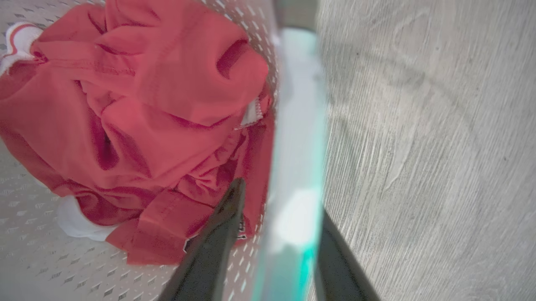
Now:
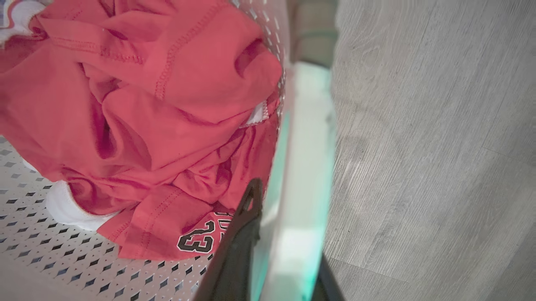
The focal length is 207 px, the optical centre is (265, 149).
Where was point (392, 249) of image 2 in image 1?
out of view
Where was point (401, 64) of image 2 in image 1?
[481, 40]
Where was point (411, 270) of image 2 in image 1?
out of view
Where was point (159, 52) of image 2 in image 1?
moved
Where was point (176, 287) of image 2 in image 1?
out of view
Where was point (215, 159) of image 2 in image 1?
moved
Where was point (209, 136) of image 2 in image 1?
moved
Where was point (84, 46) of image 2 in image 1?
moved
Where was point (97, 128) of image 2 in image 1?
moved
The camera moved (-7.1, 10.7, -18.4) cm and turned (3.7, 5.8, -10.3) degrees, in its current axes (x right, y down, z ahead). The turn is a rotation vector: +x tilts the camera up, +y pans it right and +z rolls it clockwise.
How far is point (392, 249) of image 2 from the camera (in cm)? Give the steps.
Match in image 1: out of view, so can't triangulate
Depth ≈ 41.8 cm
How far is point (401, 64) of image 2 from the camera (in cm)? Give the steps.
Match in image 1: (481, 40)
Lens distortion: too large to triangulate
Depth ≈ 36.7 cm
